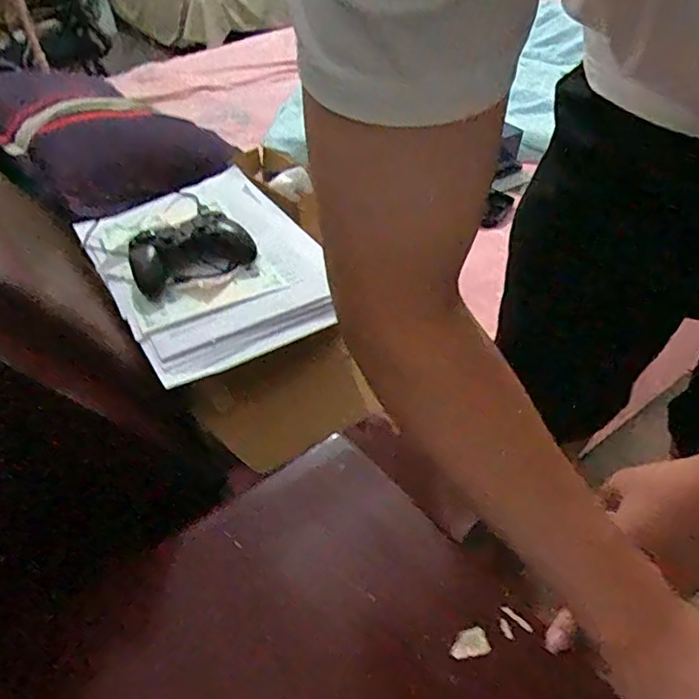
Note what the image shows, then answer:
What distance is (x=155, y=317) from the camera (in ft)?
2.08

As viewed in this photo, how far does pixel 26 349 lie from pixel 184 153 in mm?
898

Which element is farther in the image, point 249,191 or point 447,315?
point 249,191

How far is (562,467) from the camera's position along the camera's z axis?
0.48 metres

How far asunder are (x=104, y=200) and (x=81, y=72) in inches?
70.14

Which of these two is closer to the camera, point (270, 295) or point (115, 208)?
point (270, 295)

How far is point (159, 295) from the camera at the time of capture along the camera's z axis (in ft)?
2.15

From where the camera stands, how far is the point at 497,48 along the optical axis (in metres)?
0.24

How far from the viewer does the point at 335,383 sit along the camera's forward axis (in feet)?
2.86

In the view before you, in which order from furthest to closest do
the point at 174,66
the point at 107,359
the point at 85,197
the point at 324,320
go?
the point at 174,66, the point at 85,197, the point at 324,320, the point at 107,359

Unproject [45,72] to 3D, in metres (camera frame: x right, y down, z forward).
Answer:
(-1.177, -1.069, 2.182)

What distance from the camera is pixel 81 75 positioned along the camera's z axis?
8.137ft

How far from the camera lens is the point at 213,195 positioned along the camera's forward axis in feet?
2.71

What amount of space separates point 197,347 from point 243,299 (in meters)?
0.09

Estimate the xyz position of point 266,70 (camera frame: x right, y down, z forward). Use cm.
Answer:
(-25.0, -82.9, 172.7)

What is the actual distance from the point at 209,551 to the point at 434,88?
461 millimetres

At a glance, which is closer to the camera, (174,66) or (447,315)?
(447,315)

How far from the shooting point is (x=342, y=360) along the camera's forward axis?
34.37 inches

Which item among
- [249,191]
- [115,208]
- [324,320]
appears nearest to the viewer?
[324,320]

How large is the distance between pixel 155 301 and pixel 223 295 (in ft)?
0.26

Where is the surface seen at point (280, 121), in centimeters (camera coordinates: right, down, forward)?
(-17.9, -58.1, 147.7)

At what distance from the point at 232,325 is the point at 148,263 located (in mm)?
134

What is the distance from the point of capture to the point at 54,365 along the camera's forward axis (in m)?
0.53
